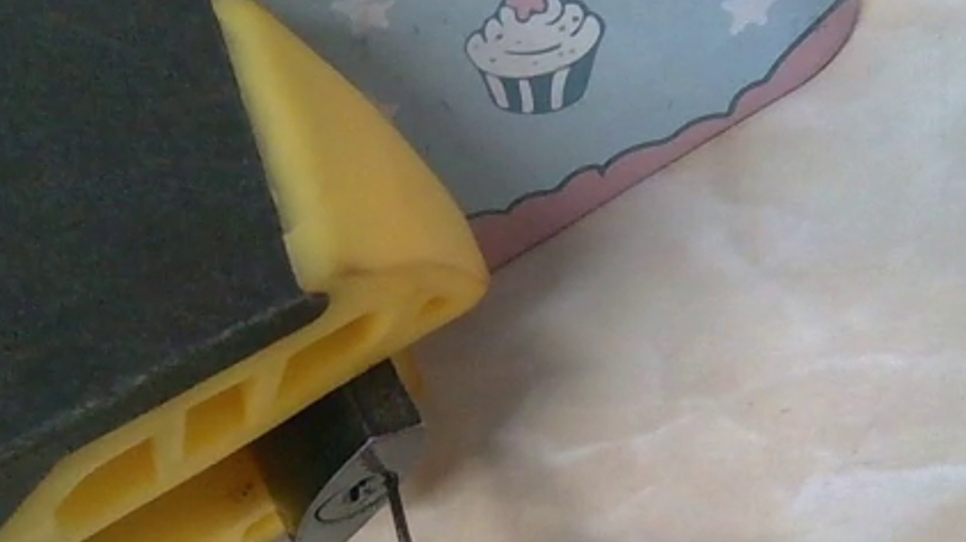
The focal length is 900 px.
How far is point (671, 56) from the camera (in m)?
0.12
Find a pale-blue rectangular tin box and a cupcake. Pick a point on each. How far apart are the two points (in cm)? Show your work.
Pale-blue rectangular tin box: at (635, 51), depth ≈ 11.8 cm
Cupcake: at (539, 44), depth ≈ 11.5 cm
Difference in the image plane ≈ 1.3 cm
Depth difference = 11.8 − 11.5 = 0.3 cm
Total distance = √(difference in the image plane² + depth difference²) = √(1.3² + 0.3²) = 1.3 cm
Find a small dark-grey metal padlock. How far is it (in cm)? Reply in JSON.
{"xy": [342, 492], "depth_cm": 10.4}
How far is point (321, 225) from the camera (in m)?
0.08
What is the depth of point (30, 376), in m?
0.07
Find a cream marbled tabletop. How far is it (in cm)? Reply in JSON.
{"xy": [864, 506], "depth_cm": 9.4}
